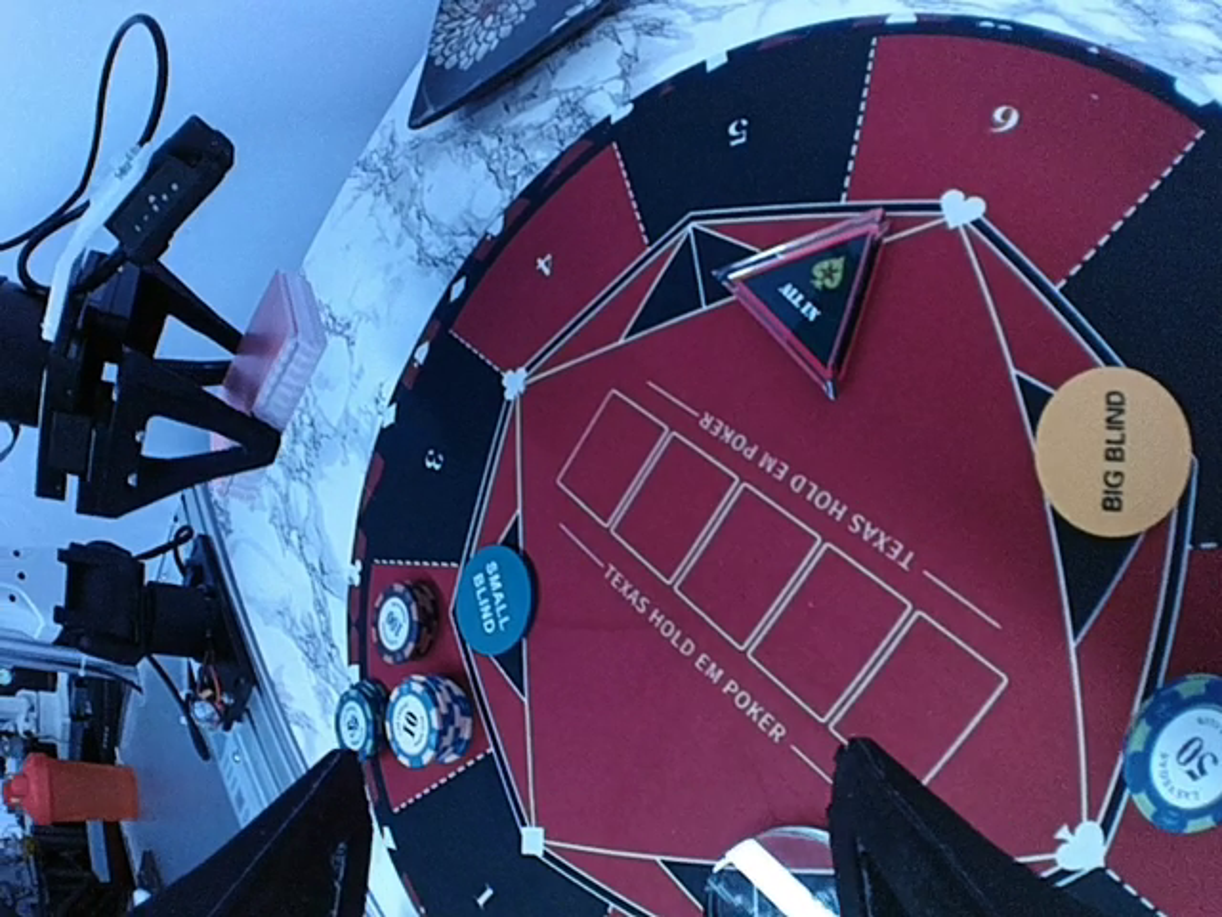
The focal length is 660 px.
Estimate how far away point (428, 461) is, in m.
0.341
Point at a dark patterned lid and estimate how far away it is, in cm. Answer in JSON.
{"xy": [501, 31], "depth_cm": 41.6}
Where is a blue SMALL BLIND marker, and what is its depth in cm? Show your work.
Pixel: (491, 598)
Edges: (494, 545), (494, 658)
Size in pixels = 658 - 545 = 113 px
Real size ≈ 5.0 cm
Distance from the camera = focal length · real size / size in pixels = 660 · 5.0 / 113 = 29.2 cm
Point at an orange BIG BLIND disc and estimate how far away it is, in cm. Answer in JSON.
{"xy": [1112, 453], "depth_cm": 14.6}
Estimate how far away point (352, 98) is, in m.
0.543
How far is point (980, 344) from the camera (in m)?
0.181
